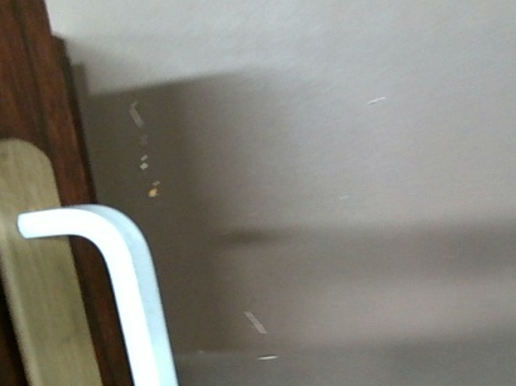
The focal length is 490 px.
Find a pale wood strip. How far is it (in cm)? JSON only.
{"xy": [34, 302], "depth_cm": 15.4}
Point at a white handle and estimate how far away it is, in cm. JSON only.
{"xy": [146, 338], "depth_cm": 14.5}
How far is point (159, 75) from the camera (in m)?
0.28
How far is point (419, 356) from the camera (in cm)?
29.7
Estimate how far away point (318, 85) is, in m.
0.27
